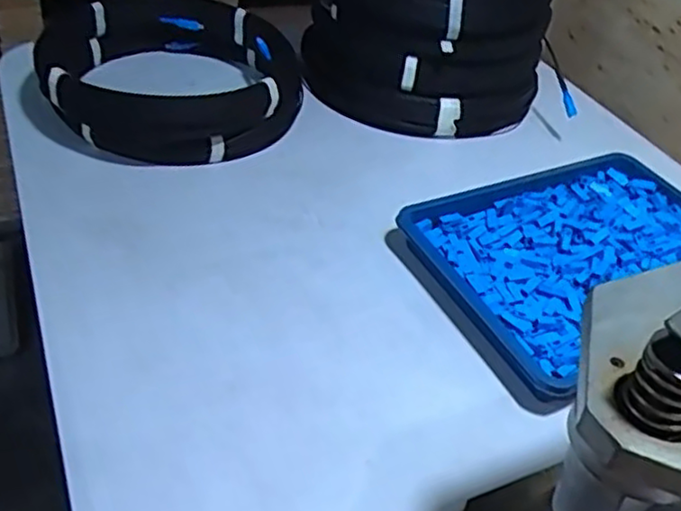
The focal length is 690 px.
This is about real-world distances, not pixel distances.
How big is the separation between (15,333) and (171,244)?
88.1 centimetres

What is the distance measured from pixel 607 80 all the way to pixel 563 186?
0.42 meters

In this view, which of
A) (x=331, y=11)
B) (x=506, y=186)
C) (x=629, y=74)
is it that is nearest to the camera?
(x=506, y=186)

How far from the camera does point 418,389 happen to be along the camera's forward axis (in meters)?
0.56

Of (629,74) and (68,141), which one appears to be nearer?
(68,141)

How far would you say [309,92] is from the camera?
33.12 inches

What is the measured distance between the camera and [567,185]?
0.74 meters

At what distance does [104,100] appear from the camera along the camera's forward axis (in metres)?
0.67

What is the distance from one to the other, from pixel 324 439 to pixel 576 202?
1.286 feet

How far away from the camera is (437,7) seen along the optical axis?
28.75 inches

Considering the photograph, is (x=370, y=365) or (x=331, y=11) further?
(x=331, y=11)

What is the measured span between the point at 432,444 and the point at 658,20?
76.8 centimetres

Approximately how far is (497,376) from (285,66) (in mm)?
480

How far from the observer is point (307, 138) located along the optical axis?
0.82 m

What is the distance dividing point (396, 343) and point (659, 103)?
0.67m

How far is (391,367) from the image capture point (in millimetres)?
573

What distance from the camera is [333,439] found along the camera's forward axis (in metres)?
0.51

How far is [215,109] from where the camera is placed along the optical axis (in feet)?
2.30

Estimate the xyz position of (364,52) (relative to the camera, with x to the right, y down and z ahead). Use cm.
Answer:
(2.8, -23.6, 80.7)

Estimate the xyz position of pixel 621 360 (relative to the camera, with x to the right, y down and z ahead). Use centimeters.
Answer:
(12.2, 4.6, 30.2)

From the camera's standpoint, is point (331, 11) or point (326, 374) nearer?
point (326, 374)

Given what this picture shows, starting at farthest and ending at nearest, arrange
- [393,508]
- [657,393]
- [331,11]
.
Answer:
[331,11] → [393,508] → [657,393]

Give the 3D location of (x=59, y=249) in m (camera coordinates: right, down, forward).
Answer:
(-0.251, -0.006, 0.615)
